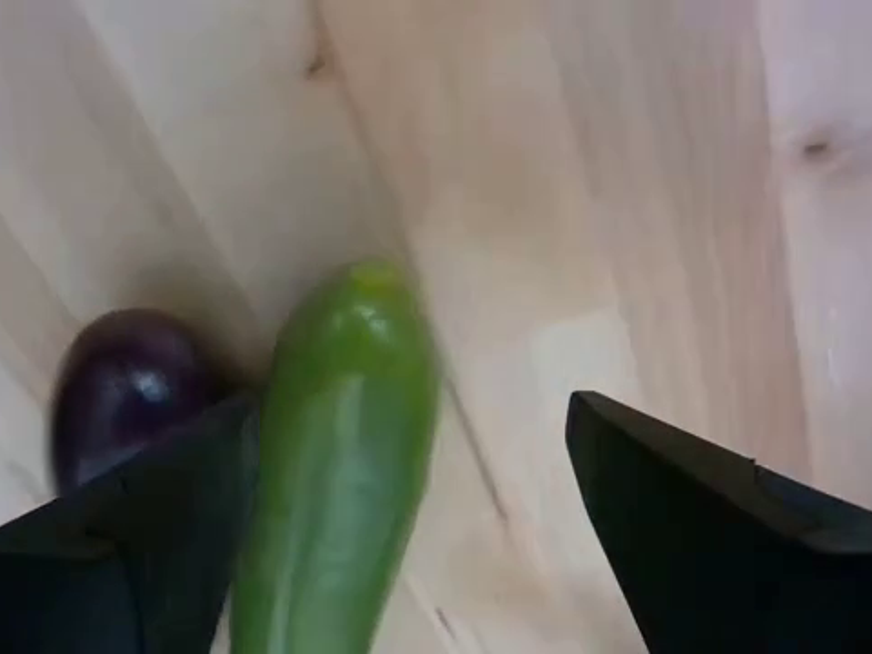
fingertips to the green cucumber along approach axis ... 1.2 centimeters.
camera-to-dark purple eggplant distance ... 12.9 centimeters.
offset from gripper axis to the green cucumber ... Left 1.7 centimeters, down 2.0 centimeters.
